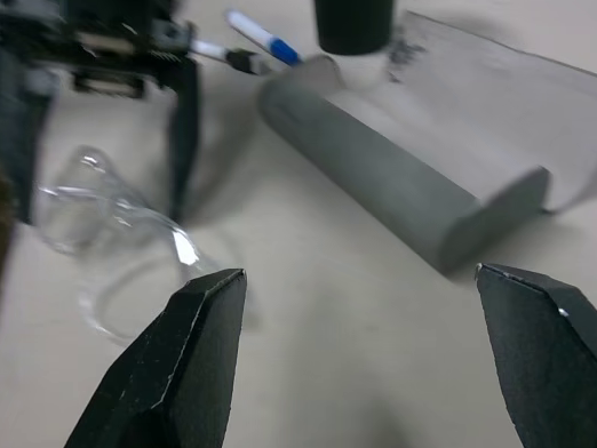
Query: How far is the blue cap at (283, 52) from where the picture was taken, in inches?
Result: 12.5 in
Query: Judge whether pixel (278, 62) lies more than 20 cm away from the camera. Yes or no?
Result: Yes
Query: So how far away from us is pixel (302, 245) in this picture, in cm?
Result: 19.4 cm
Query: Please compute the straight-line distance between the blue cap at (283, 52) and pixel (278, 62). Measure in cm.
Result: 1.1 cm
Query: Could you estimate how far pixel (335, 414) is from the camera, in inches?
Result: 5.4 in
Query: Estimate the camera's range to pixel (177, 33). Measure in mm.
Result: 191 mm
